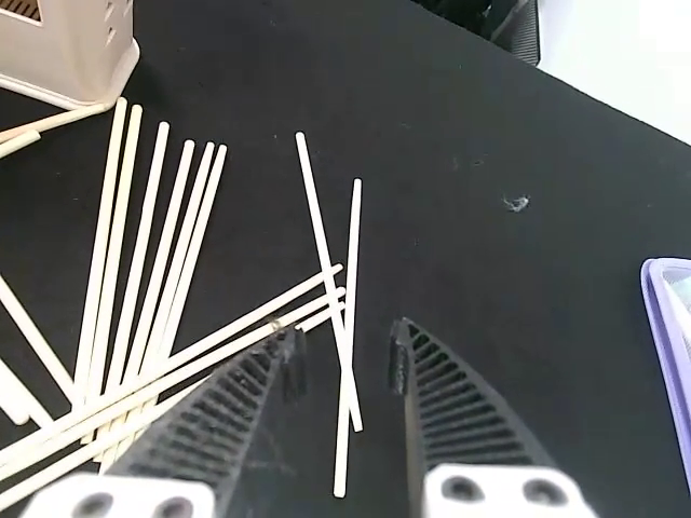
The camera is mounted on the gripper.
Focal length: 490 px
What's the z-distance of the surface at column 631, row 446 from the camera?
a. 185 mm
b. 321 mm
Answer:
b. 321 mm
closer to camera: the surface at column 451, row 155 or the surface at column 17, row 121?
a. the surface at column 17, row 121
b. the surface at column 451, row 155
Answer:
a. the surface at column 17, row 121
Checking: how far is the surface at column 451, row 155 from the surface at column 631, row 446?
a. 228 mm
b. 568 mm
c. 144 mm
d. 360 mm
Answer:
a. 228 mm
